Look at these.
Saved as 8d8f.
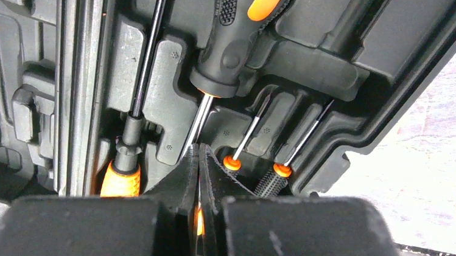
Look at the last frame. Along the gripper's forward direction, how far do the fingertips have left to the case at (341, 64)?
About 2.4 cm.
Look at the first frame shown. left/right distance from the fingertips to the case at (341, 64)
Close to 7.2 cm right.
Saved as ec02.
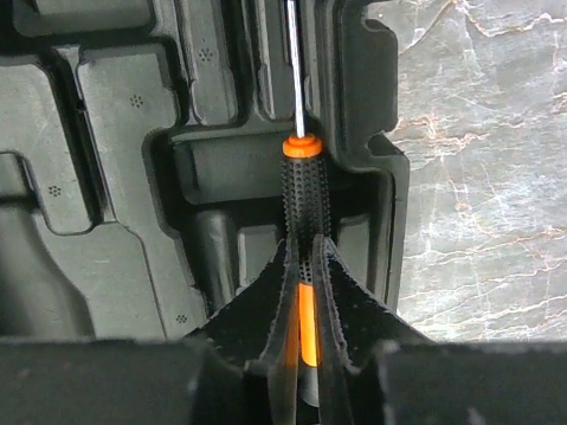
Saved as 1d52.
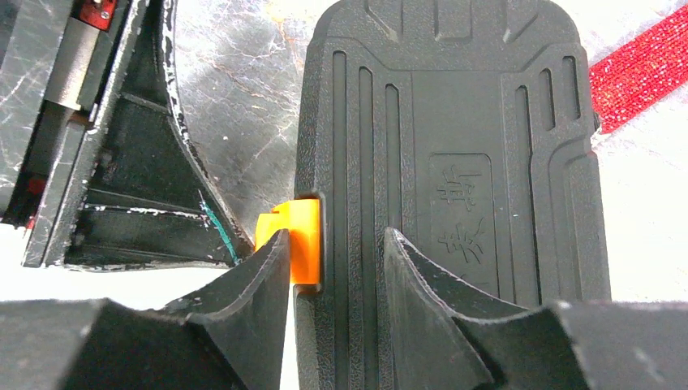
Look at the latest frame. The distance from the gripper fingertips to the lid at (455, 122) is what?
The fingertips are 7.6 cm from the lid at (455, 122).
